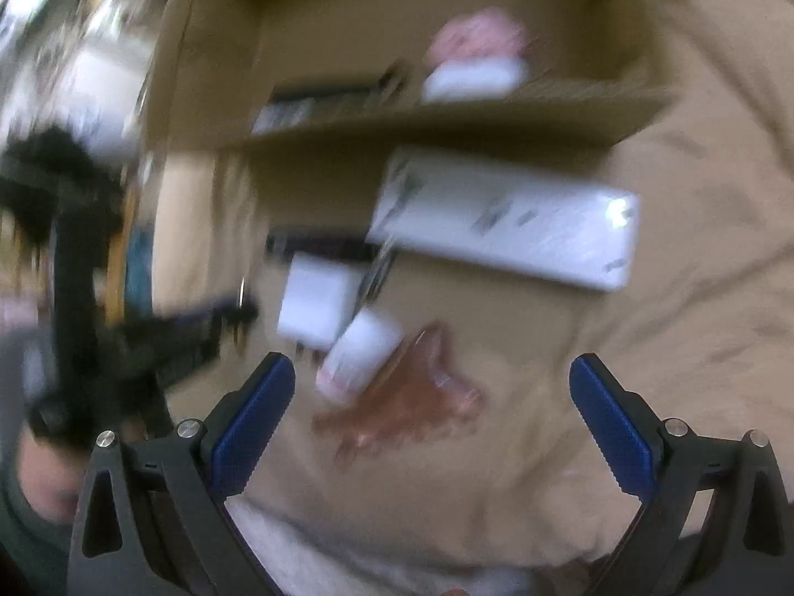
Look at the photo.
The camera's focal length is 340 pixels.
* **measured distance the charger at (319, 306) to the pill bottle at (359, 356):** 4 cm
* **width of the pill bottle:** 3 cm
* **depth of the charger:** 18 cm
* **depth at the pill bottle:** 16 cm
